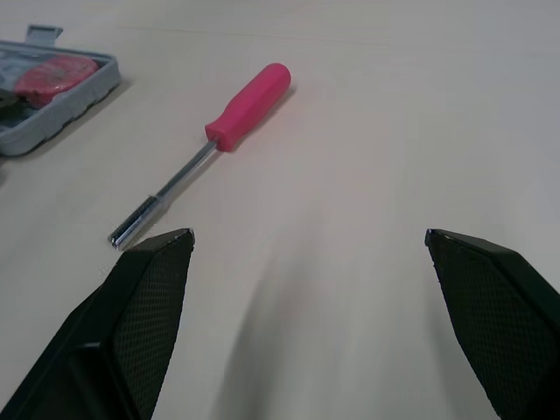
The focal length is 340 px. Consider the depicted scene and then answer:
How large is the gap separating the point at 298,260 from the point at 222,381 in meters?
0.059

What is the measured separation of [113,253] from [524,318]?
0.167 meters

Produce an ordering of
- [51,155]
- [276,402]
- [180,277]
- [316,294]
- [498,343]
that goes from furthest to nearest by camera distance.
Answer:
1. [51,155]
2. [316,294]
3. [276,402]
4. [180,277]
5. [498,343]

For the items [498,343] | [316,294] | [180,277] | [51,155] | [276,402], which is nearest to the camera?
[498,343]

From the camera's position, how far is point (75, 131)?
9.76 inches

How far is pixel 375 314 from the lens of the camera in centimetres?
13.5

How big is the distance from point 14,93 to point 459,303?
31.3 centimetres

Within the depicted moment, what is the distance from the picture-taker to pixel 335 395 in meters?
0.117

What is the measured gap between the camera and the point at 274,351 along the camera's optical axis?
0.425 feet

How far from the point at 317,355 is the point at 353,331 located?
0.017 meters

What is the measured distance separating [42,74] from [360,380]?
0.307 metres

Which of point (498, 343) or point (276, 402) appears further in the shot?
point (276, 402)

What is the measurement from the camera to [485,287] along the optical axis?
0.074m

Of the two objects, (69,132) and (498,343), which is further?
(69,132)

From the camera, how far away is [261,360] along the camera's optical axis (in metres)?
0.127

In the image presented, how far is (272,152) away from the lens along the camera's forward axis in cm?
21.3

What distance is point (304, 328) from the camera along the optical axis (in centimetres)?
13.4

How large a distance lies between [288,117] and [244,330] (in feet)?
0.504

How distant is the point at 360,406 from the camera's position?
114 millimetres

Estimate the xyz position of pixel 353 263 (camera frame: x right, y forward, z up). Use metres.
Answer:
(0.032, 0.152, -0.023)

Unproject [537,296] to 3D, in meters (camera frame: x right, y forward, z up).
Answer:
(0.048, 0.063, -0.016)

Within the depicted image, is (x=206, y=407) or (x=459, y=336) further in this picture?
(x=206, y=407)

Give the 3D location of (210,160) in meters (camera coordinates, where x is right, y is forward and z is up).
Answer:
(-0.043, 0.213, 0.032)
